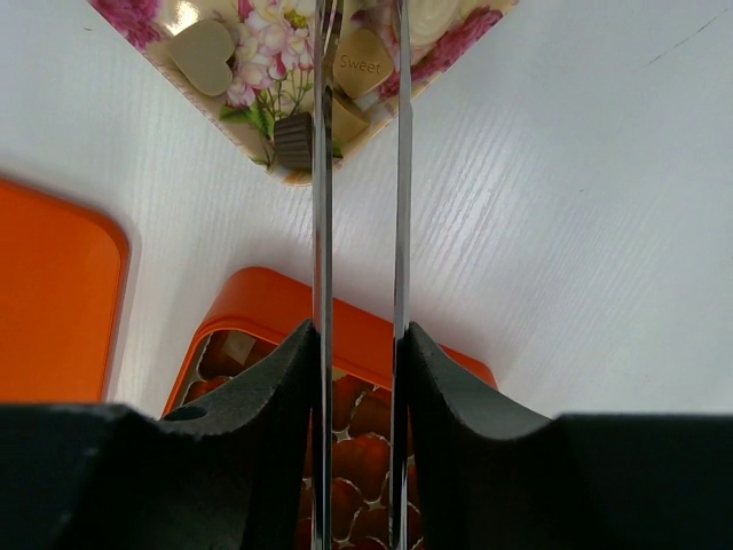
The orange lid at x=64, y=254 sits 249 mm from the camera.
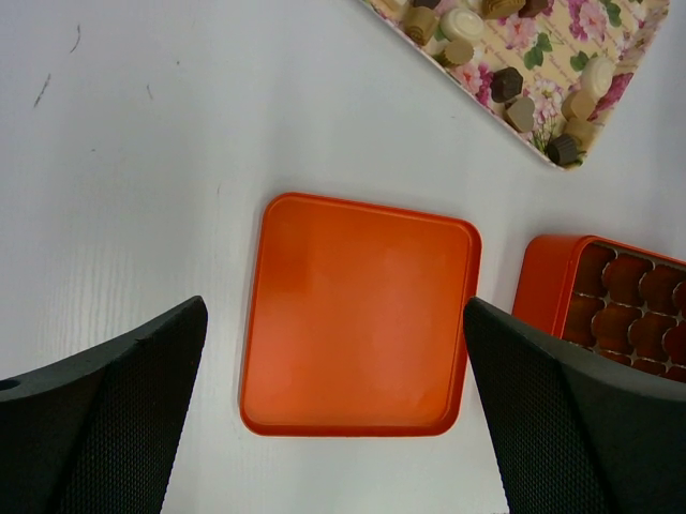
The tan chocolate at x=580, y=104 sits 374 mm from the camera.
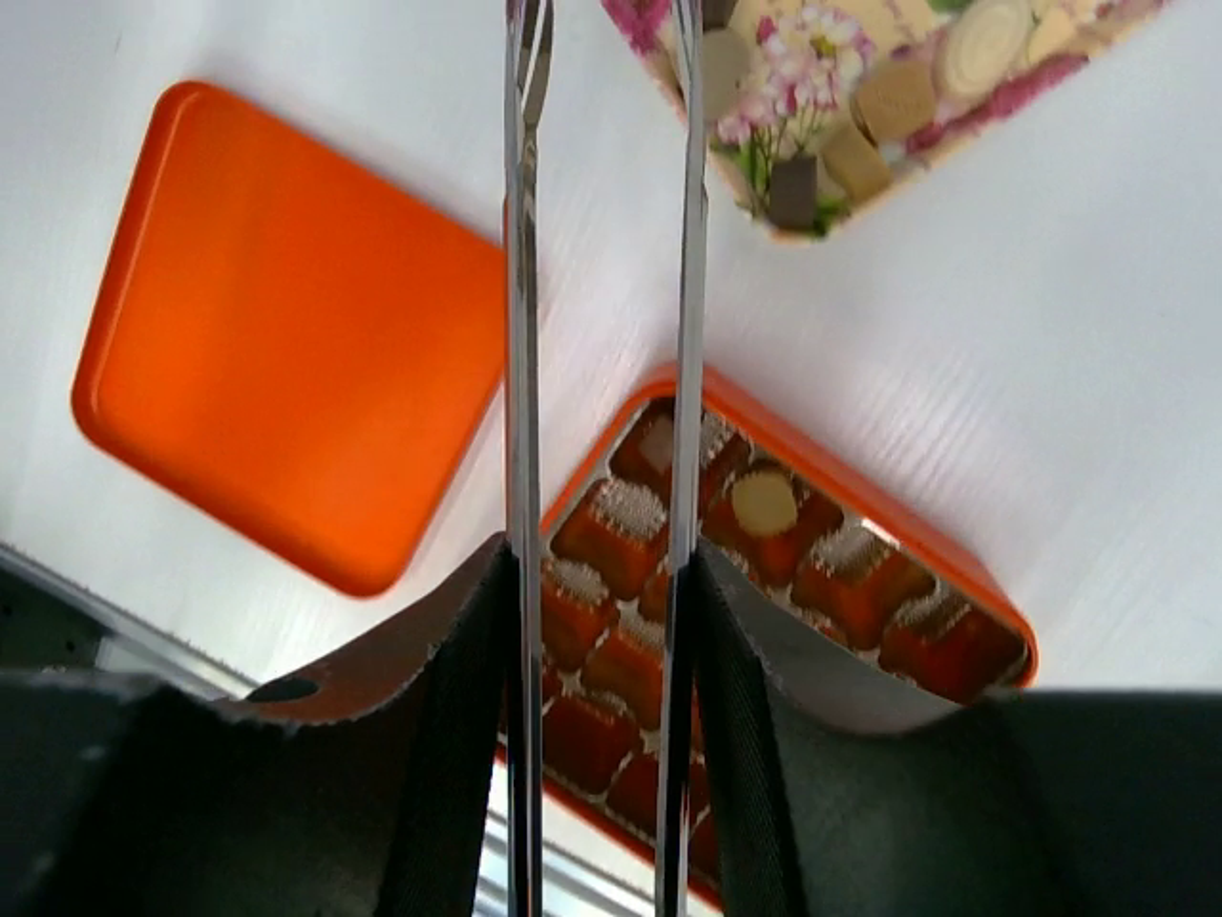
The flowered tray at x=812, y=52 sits 276 mm from the camera.
